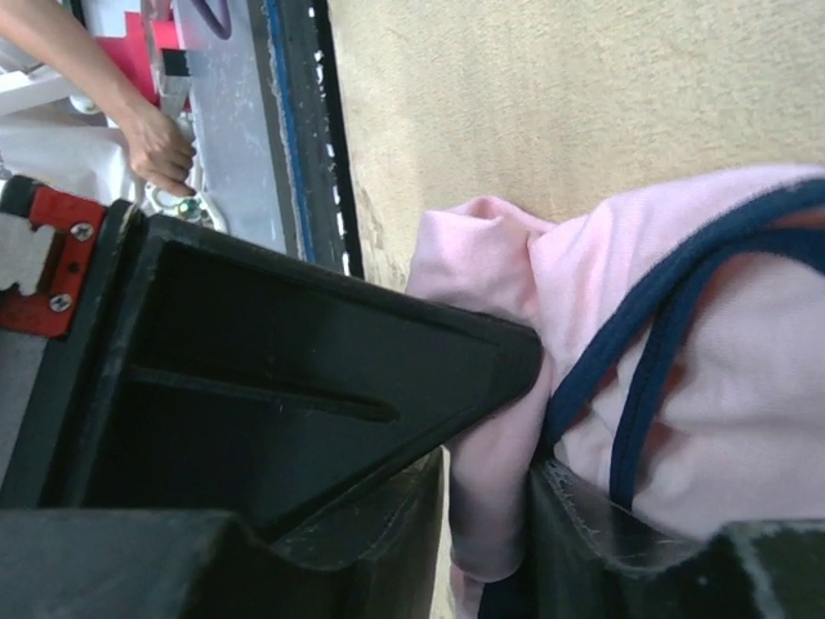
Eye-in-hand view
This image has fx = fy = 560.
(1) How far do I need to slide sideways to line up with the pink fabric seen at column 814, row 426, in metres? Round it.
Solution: 0.05 metres to the right
